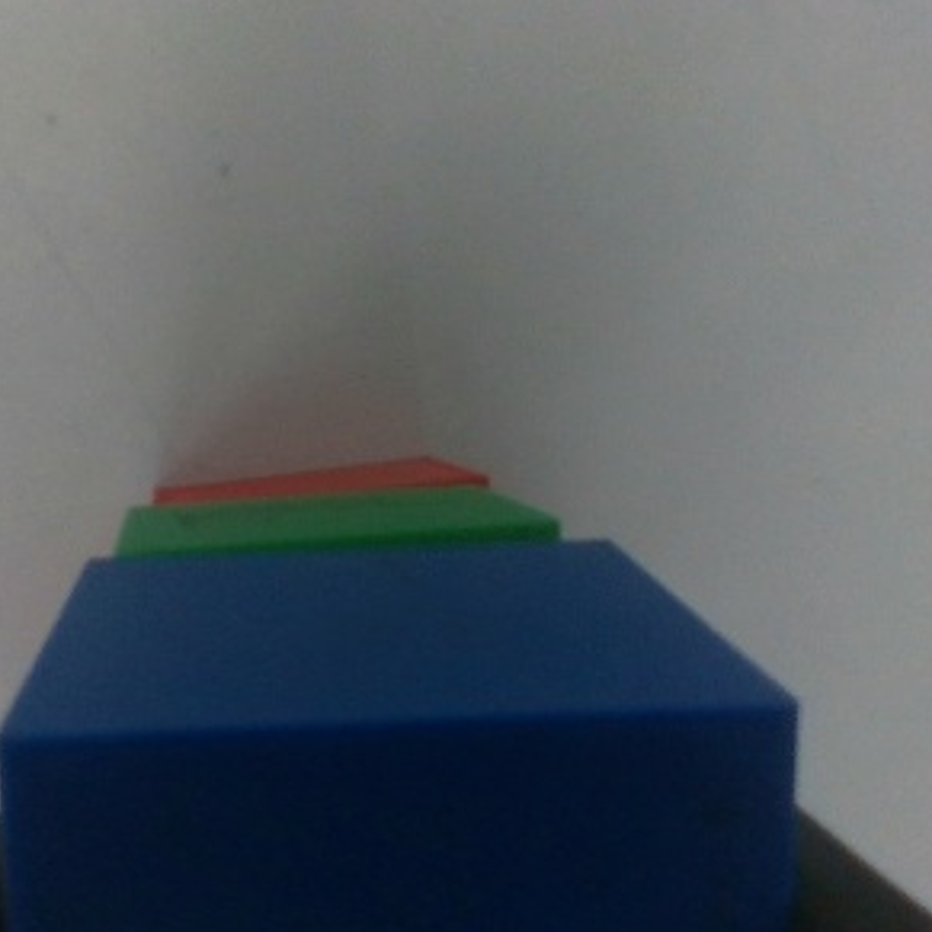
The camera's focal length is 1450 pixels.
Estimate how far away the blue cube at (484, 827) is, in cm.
10.1
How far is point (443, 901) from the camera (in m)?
0.101
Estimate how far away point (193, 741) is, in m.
0.100
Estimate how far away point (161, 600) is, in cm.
14.0
